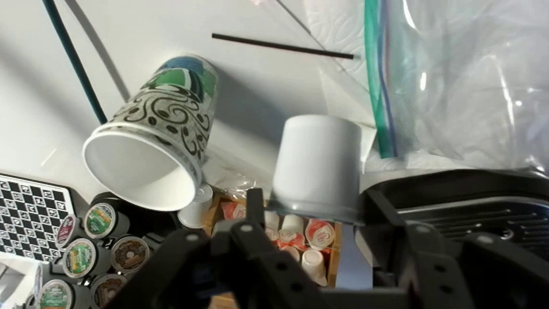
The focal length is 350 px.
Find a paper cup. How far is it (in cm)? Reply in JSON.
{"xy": [169, 110], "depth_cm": 26.0}
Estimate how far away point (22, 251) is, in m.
0.666
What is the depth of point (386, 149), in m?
0.332
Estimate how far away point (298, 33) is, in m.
0.282
